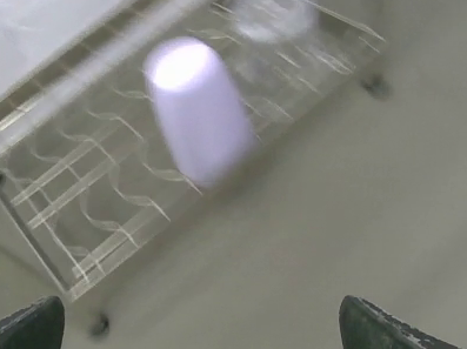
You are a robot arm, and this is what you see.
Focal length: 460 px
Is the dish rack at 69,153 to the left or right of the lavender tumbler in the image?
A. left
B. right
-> A.
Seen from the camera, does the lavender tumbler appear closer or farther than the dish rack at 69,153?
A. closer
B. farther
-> A.
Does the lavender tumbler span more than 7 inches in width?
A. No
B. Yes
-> A.
